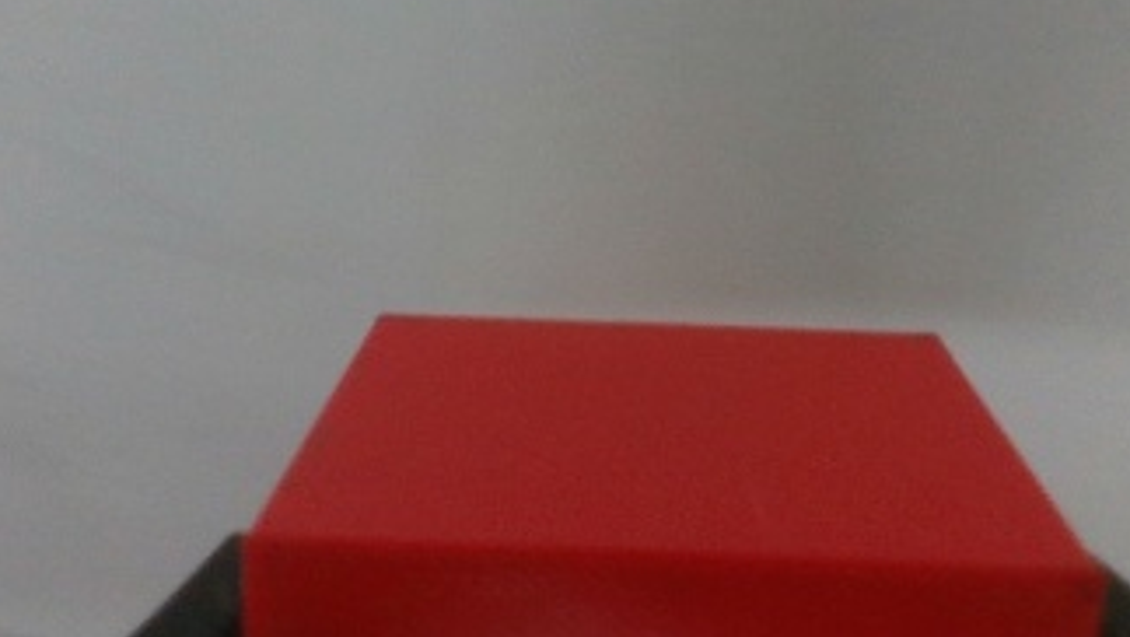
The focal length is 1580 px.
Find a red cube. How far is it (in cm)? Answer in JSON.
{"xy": [676, 575], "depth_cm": 8.9}
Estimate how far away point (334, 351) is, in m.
0.17
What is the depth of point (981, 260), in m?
0.18
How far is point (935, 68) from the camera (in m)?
0.17
